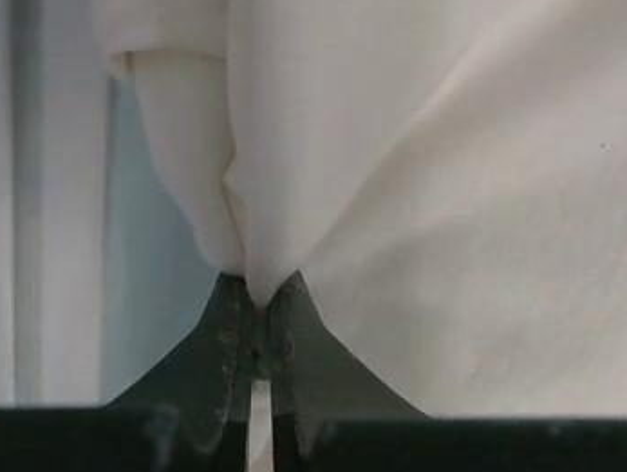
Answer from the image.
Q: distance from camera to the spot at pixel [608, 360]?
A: The range from the camera to the spot at pixel [608, 360] is 0.180 m.
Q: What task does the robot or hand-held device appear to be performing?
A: It appears to be grasping and handling a piece of fabric.
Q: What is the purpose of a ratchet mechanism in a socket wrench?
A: It allows the handle to swing back without turning the fastener, so that the tool need not be removed and repositioned.
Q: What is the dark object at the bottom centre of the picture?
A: A pair of gripper jaws
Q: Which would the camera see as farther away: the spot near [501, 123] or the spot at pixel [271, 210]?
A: Comparing the spot near [501, 123] with the spot at pixel [271, 210], the object at greater depth is the spot near [501, 123].
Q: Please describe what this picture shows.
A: The picture shows a close view of cream-coloured cloth gathered into folds between two dark gripper fingers, with a pale bluish surface and whitish vertical bands at the left.
